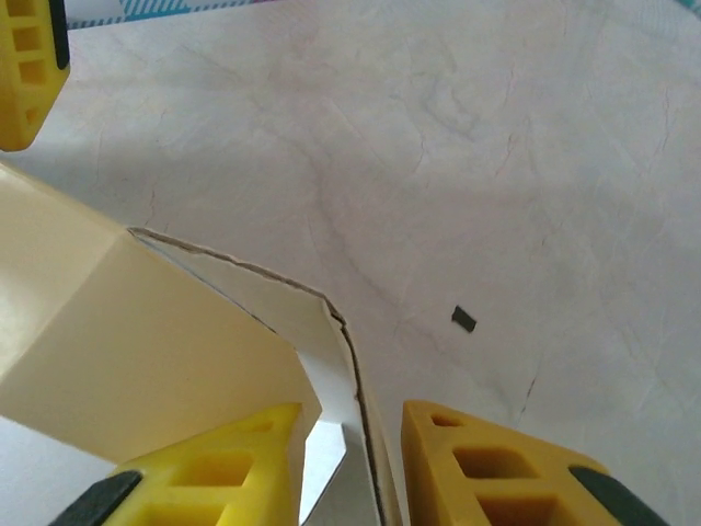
Q1. What is the depth value of the spot at x=269, y=431? Reply in plain English.
A1. Somewhere near 7.7 centimetres.

Q2. I'd like the distance from the camera to the spot at x=254, y=187. Reply in plain English.
A2. Close to 30.5 centimetres.

Q3. Would you say the spot at x=117, y=384 or the spot at x=53, y=98 is farther from the camera? Reply in plain English.
A3. I'd go with the spot at x=53, y=98.

Q4. Please tell me the depth of the spot at x=496, y=81 as seen from the camera. Reply in plain English.
A4. Roughly 35.8 centimetres.

Q5. Tell me how far into the scene the spot at x=200, y=148 sits, measured from the camera. Reply in plain English.
A5. Roughly 34.3 centimetres from the viewpoint.

Q6. The spot at x=269, y=431 from the spot at x=53, y=98, distance? Reply in plain English.
A6. Estimated: 16.7 centimetres.

Q7. Find the depth of the spot at x=129, y=384. Reply in plain English.
A7. About 7.4 centimetres from the camera.

